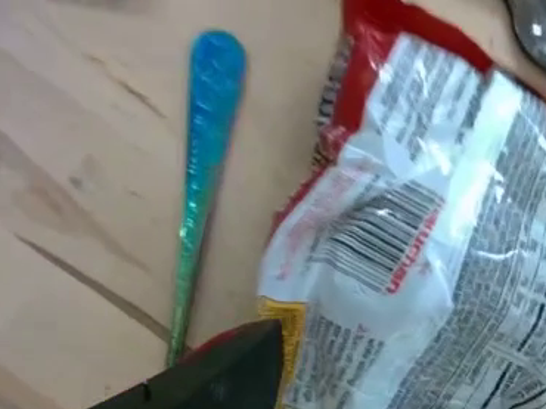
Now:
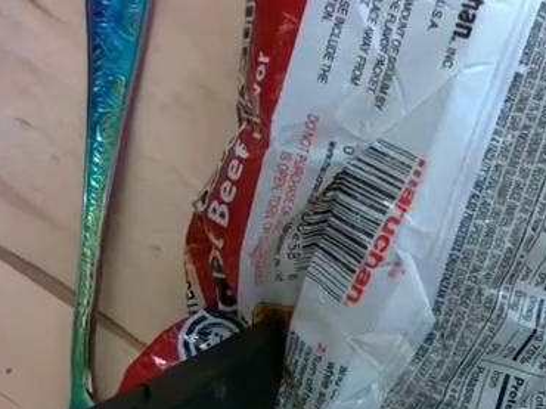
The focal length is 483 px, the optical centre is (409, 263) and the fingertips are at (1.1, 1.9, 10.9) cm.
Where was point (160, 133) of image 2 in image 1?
[236, 206]
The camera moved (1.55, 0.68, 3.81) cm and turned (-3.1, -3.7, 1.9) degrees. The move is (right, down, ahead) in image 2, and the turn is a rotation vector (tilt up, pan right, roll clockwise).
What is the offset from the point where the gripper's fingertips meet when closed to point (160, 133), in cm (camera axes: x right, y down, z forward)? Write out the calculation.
In image 1: (236, 206)
Lens distortion: small
With the camera's turn undone = (236, 206) rotated by (3.1, 3.7, -1.9) degrees = (267, 186)
Disparity in x = 267 - 160 = 107 px
Pixels from centre = 267 - 409 = -142 px
Depth = (focal length · move right - pixels from centre · move ahead) / disparity = (483 · 1.55 - (-142) · 3.81) / 107 = (748.65 - (-541.02)) / 107 = 1289.67 / 107 = 12.1 cm
Right of the camera = (x - centre x) · depth / focal length = (160 - 409) · 12.1 / 483 = -6.2 cm
Down from the camera = (y - centre y) · depth / focal length = (133 - 263) · 12.1 / 483 = -3.3 cm
Offset = (right, down, depth) - fingertips = (-6.2, -3.3, 12.1) - (1.1, 1.9, 10.9) = (-7.3, -5.2, 1.2) cm
If I closed now, would that point be between the fingertips? no
